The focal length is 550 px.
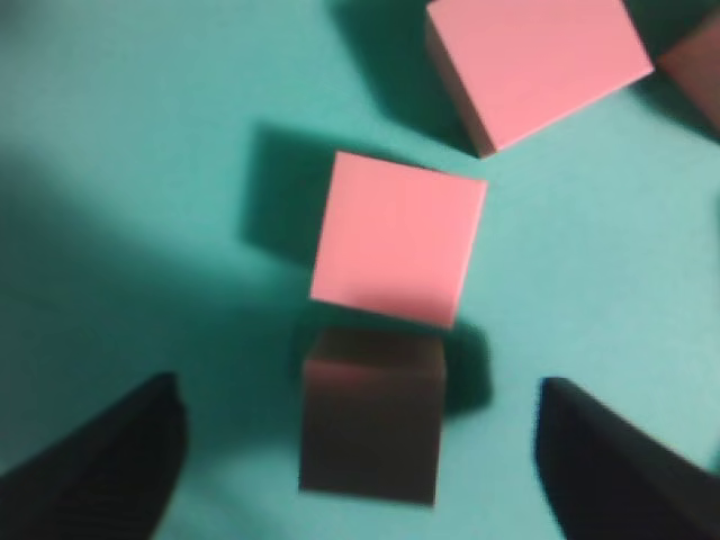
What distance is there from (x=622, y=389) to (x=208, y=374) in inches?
4.19

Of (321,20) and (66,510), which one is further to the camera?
(321,20)

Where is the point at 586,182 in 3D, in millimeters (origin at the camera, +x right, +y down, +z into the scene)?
(54, -16, 133)

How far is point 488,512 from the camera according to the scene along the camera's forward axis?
5.85 inches

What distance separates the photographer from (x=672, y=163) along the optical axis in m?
0.131

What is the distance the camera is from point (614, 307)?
0.136 metres

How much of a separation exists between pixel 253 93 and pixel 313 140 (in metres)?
0.019

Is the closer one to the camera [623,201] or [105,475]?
[105,475]

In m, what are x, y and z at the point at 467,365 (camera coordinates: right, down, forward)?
(0.027, 0.029, 0.141)

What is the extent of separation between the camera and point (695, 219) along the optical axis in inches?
5.19

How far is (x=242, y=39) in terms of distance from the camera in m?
0.137

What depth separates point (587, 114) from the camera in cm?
13.1

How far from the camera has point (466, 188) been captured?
0.106 m

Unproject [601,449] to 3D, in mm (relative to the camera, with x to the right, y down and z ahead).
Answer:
(39, 33, 91)

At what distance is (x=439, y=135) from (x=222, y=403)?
90mm

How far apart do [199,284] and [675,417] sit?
0.125m

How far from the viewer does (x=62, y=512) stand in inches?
2.89

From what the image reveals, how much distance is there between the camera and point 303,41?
135 mm

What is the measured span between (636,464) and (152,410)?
3.19 inches

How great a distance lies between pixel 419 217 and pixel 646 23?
0.073m
